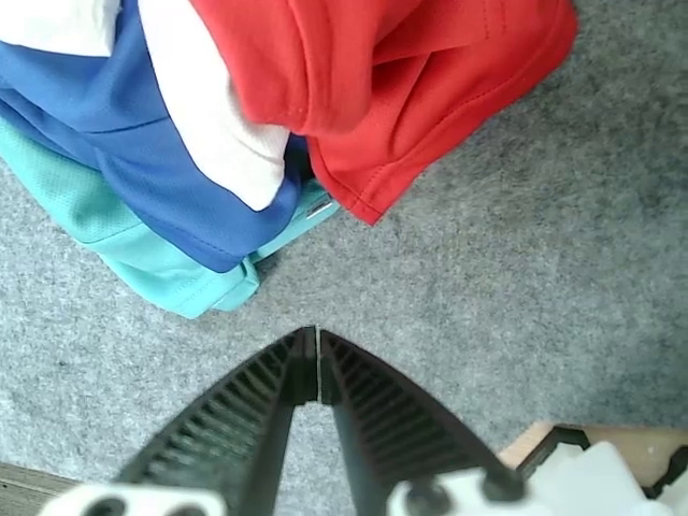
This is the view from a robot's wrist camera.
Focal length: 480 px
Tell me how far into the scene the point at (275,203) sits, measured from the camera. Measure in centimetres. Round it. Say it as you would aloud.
nineteen centimetres
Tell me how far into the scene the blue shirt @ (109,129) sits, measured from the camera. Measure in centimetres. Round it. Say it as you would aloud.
eighteen centimetres
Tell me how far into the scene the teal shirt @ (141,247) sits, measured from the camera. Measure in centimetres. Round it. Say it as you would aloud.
twenty-two centimetres
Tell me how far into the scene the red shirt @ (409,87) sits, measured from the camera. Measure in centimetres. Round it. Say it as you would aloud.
eighteen centimetres
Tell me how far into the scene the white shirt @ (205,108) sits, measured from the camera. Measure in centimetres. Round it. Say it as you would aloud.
thirteen centimetres
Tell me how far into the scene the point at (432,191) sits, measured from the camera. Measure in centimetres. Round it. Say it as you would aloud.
twenty-three centimetres
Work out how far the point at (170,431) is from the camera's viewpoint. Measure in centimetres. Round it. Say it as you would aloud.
nine centimetres
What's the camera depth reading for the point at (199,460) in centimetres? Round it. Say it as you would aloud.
eight centimetres
